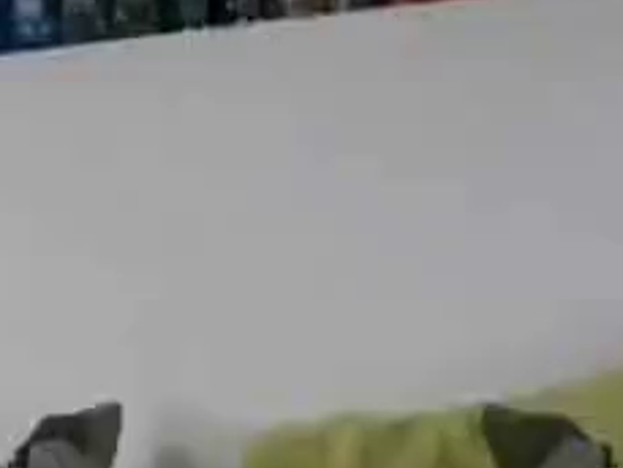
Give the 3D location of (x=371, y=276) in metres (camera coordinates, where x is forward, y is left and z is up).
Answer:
(0.301, -0.019, -0.014)

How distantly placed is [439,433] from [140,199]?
0.523ft

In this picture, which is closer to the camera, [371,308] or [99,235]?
[371,308]

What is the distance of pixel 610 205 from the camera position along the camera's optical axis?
32.7 cm

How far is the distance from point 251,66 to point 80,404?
22.4cm

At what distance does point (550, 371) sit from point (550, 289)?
3.8cm

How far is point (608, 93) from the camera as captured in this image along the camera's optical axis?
1.297 feet

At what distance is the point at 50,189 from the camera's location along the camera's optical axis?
14.00 inches

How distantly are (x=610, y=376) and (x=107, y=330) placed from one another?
0.151m

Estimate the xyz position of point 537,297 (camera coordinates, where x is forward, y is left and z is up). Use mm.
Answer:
(288, -70, -20)

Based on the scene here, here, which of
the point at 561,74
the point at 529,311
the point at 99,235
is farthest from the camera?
the point at 561,74

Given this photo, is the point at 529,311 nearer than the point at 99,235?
Yes

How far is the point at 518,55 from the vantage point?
0.429 m

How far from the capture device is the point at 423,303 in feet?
0.945

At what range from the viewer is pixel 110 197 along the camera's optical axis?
0.348 meters

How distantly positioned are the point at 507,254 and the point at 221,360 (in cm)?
10.4

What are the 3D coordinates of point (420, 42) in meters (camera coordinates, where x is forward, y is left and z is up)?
(0.447, -0.053, 0.095)

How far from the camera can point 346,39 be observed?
17.79 inches

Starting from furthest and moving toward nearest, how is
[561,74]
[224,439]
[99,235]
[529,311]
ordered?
1. [561,74]
2. [99,235]
3. [529,311]
4. [224,439]

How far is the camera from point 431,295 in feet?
0.957

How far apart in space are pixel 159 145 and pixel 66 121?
0.170 feet

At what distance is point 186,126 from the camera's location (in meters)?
0.391

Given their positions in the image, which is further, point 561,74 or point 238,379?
point 561,74
